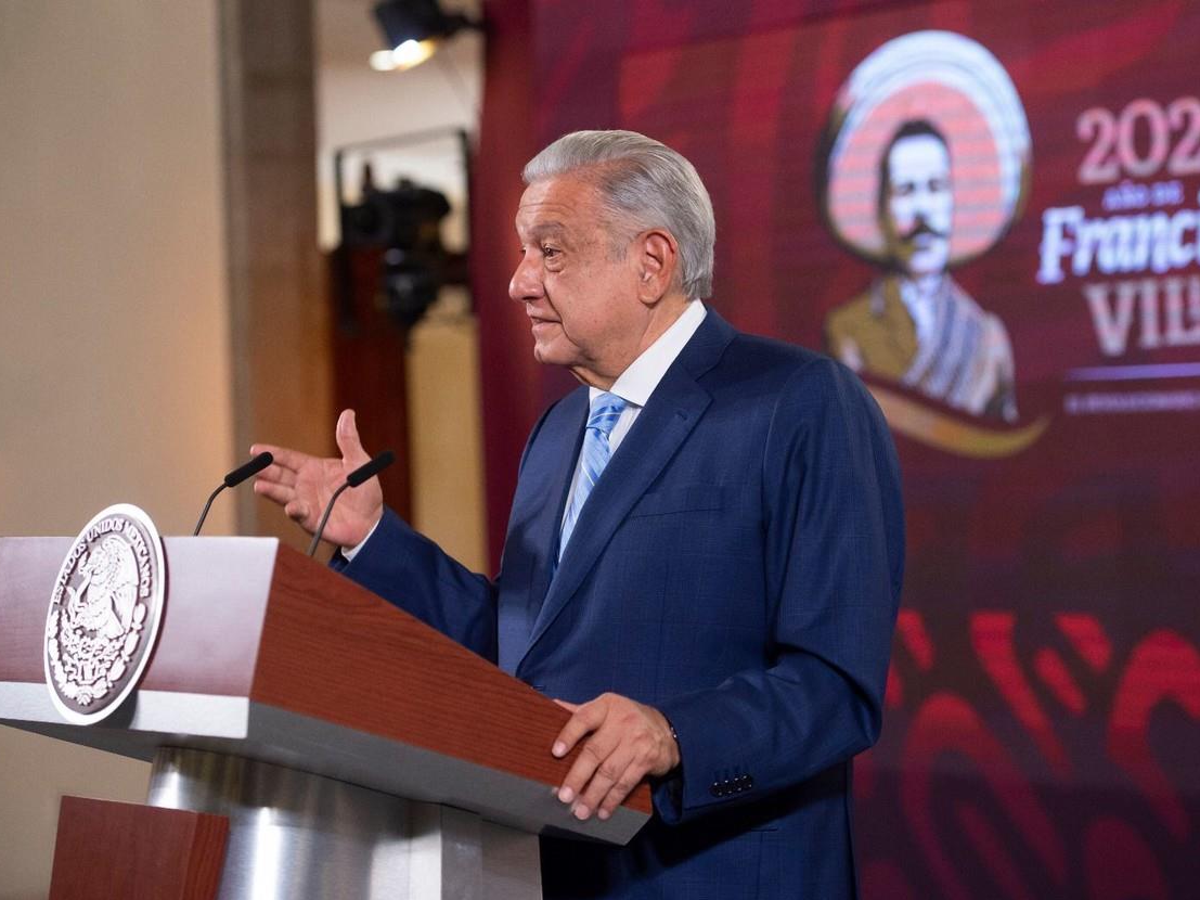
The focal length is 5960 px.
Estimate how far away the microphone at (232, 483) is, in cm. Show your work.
Edge pixels: (192, 532), (271, 454)
Actual size across the view ≈ 10.4 cm
Size in the image = √((271 − 192)² + (532 − 454)²) = 111 px
Distance from the camera = focal length × actual size ÷ size in the image = 5960 × 10.4 ÷ 111 = 558.4 cm
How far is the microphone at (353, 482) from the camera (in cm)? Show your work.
Edge pixels: (393, 452), (307, 554)
Actual size across the view ≈ 12.5 cm
Size in the image = √((393 − 307)² + (554 − 452)²) = 133 px
Distance from the camera = focal length × actual size ÷ size in the image = 5960 × 12.5 ÷ 133 = 560.2 cm
